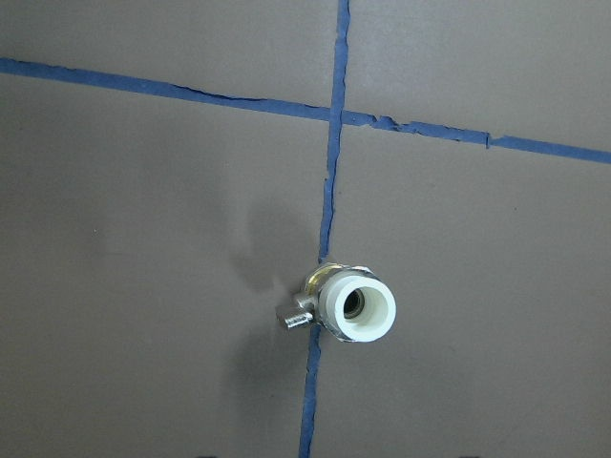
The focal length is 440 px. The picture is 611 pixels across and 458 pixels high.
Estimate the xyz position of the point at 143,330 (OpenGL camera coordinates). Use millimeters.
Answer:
(-108, -66, -295)

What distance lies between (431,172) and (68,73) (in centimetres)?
26.3

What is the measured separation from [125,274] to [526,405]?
319 mm

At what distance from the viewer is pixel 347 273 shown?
0.805ft

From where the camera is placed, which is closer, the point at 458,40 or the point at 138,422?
the point at 138,422

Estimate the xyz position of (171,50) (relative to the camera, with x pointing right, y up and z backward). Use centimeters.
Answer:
(-9.2, 12.4, -30.4)

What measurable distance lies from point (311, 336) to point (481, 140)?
0.20 meters

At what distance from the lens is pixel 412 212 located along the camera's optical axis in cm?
33.6

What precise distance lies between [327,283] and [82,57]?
0.22 m

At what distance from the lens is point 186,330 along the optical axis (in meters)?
0.30

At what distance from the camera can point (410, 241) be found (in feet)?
1.10

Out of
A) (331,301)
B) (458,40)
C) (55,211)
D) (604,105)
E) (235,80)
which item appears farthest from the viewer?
(604,105)

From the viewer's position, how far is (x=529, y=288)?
0.35 meters

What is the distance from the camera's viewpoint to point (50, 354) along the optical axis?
283mm

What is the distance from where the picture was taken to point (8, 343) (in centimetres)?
27.8

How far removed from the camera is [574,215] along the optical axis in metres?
0.36

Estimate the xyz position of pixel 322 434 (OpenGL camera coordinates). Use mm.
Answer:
(12, -145, -317)

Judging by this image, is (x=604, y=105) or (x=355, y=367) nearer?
(x=355, y=367)

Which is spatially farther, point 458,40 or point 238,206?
point 458,40

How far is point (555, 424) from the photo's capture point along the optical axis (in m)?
0.36

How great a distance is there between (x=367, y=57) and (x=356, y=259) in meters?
0.15

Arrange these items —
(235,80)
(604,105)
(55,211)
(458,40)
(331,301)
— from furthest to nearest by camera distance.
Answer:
(604,105), (458,40), (235,80), (55,211), (331,301)

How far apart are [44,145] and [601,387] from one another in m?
0.46
